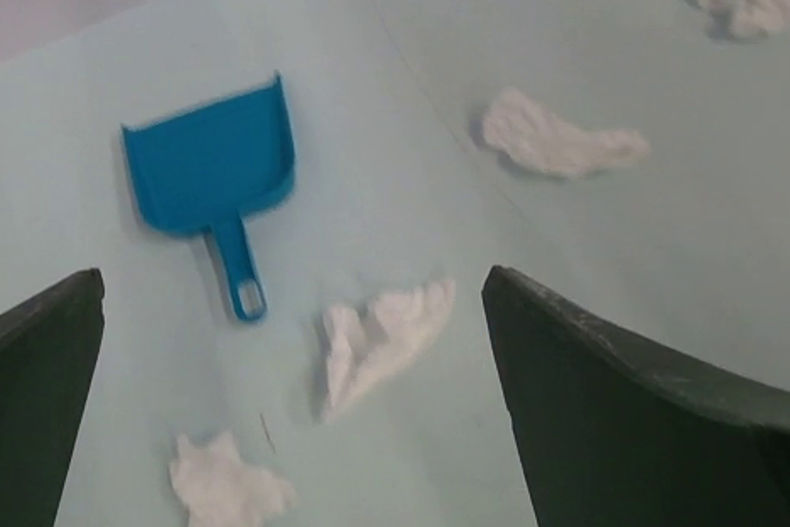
- Could you work out how far sideways the hand needs to shift to line up with the small blue plastic dustpan at (213, 171)?
- 0.059 metres to the left
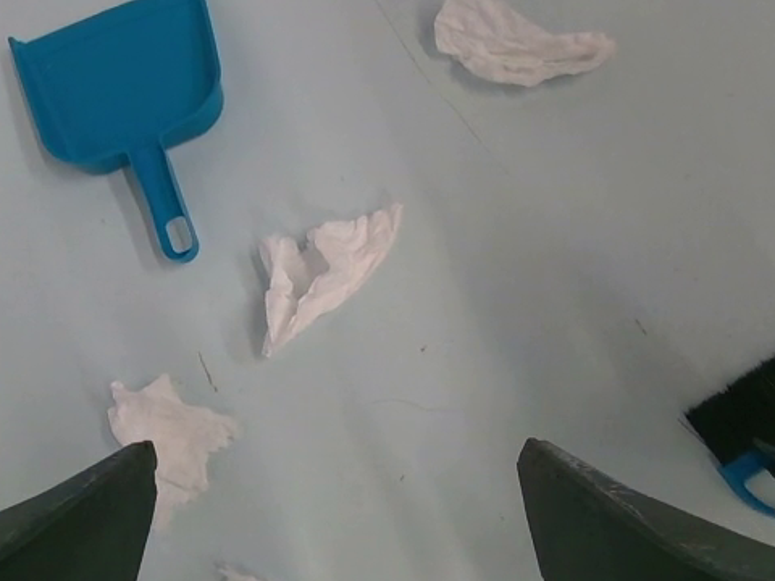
- Could you work out how far sideways the hand needs to shift to line up with the blue dustpan at (120, 78)?
- 0.135 metres to the left
